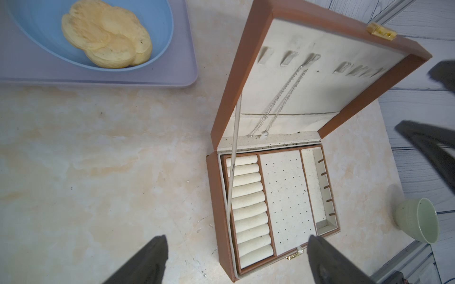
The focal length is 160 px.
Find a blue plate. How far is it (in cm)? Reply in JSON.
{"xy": [45, 33], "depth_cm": 21.4}
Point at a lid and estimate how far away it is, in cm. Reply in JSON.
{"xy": [297, 37], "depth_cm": 12.3}
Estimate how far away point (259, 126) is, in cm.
23.4
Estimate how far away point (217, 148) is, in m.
0.224
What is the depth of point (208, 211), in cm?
26.9
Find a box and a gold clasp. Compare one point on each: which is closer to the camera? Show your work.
Box: at (313, 68), depth ≈ 16.1 cm
Gold clasp: at (375, 28), depth ≈ 12.8 cm
Depths: 12.8 < 16.1
Closer to the camera: gold clasp
